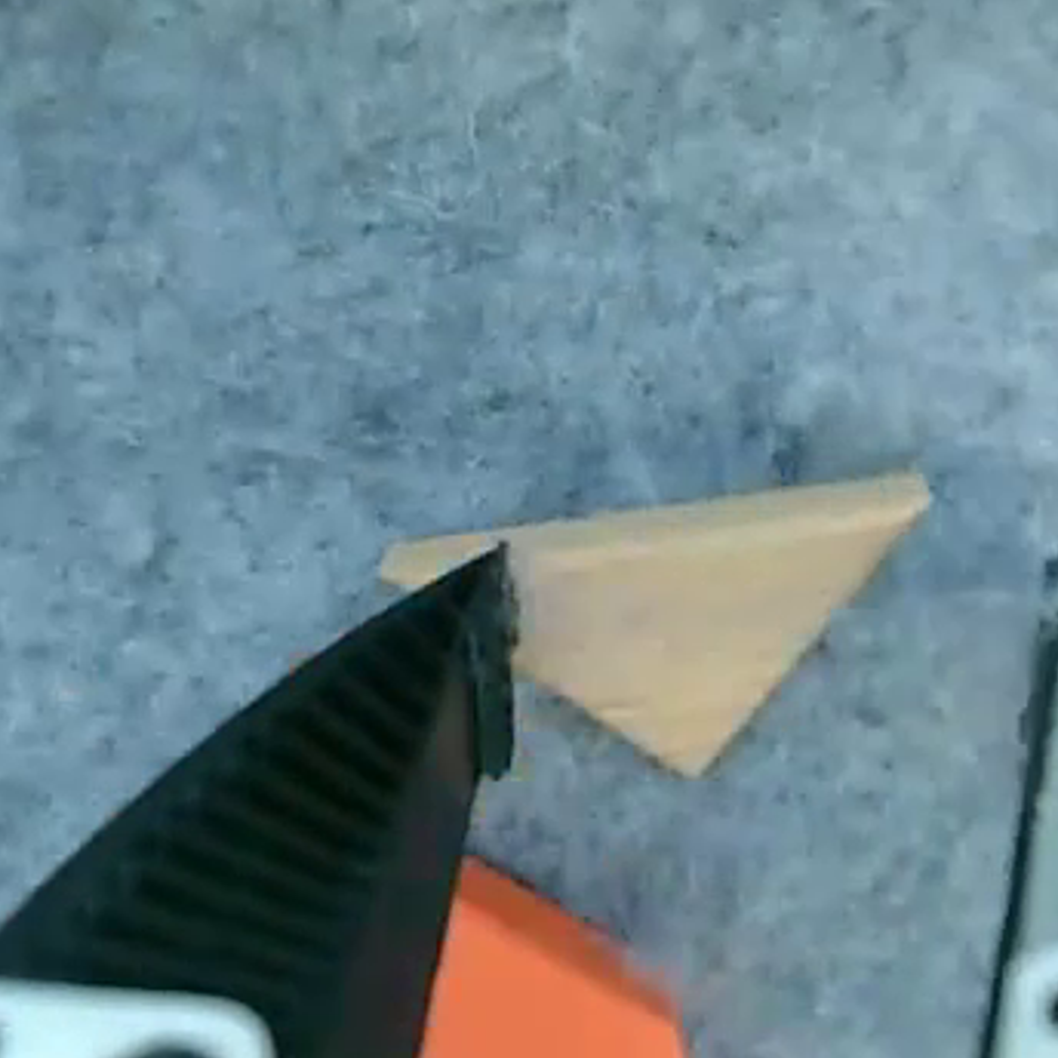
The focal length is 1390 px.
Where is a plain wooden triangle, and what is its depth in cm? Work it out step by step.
Pixel: (668, 613)
Edges: (652, 509), (689, 777)
Size in the image = sqrt((689 - 652)^2 + (777 - 509)^2) = 271 px
Physical size ≈ 2.5 cm
Depth = focal length * physical size / size in the image = 1390 * 2.5 / 271 = 12.8 cm
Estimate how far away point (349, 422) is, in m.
0.13
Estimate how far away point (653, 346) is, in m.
0.12
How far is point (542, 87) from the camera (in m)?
0.12
